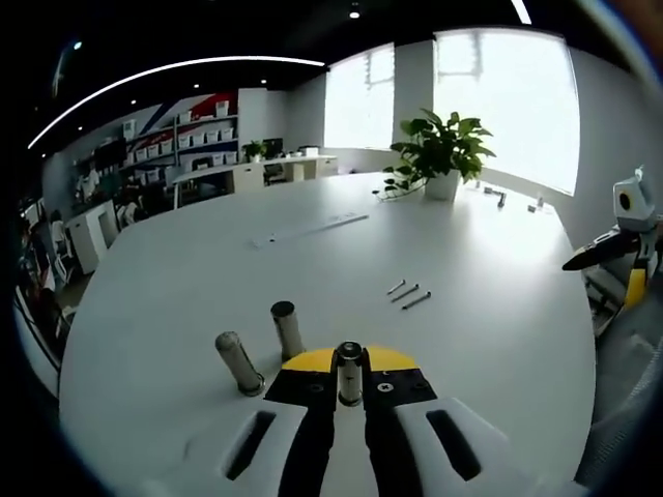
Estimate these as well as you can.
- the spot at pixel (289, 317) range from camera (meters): 0.159
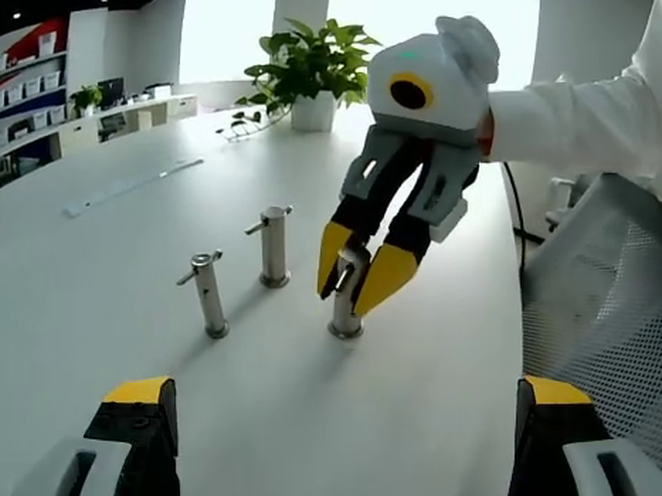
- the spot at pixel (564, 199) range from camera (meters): 1.498
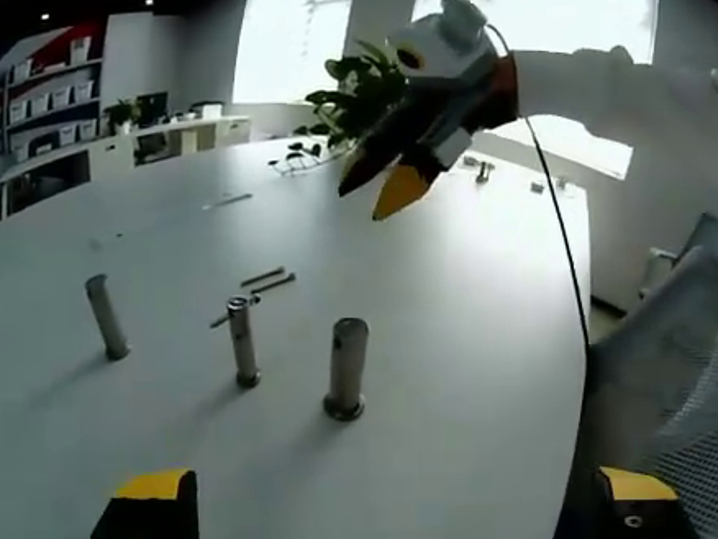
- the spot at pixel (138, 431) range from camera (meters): 0.170
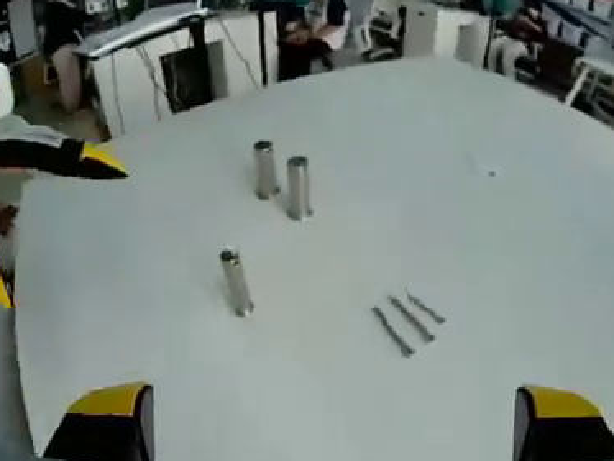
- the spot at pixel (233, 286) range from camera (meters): 0.255
